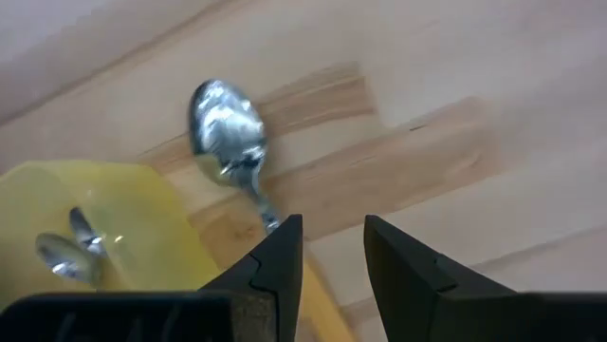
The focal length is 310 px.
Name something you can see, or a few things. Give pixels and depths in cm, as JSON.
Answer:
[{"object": "yellow bin", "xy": [105, 228], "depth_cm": 12.5}]

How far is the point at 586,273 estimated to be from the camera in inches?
6.27

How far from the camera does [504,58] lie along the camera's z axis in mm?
150

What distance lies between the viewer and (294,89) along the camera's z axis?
167mm

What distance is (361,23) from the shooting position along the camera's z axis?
157mm

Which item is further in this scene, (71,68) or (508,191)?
(71,68)

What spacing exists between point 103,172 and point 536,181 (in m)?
0.214

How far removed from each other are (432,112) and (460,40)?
3.7 centimetres

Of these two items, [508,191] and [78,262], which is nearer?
[508,191]

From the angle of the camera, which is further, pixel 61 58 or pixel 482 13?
pixel 61 58

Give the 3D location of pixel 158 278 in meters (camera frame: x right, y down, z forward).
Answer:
(-0.068, 0.048, 0.140)

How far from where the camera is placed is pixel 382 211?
0.559 ft

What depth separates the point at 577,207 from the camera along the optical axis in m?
0.155

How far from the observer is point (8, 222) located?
0.207 m

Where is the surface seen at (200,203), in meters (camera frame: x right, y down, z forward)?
(-0.064, 0.018, 0.185)

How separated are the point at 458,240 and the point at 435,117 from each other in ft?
0.223

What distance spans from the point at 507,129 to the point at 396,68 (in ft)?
0.211

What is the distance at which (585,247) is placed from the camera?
0.158 metres
